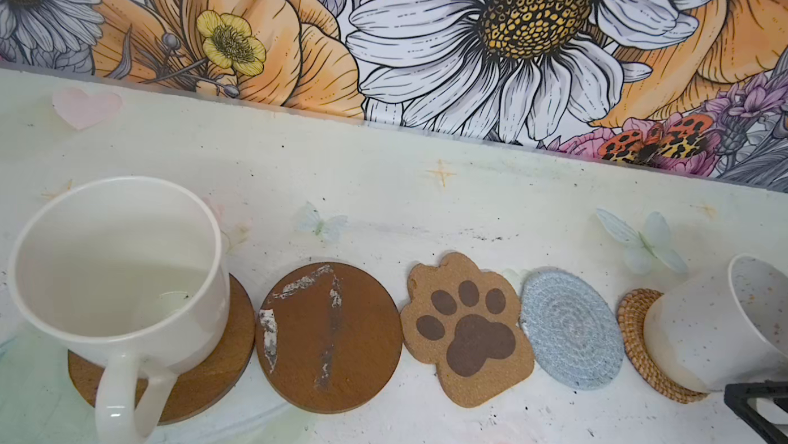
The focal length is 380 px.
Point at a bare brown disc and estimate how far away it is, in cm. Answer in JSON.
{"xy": [331, 338], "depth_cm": 28.5}
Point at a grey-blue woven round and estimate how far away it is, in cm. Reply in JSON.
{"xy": [572, 332], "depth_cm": 35.0}
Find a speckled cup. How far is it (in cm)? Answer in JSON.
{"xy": [719, 326], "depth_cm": 29.2}
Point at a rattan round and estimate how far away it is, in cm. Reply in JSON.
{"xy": [637, 338], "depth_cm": 36.7}
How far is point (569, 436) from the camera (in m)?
0.308
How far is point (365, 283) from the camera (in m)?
0.314
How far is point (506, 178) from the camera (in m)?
0.438
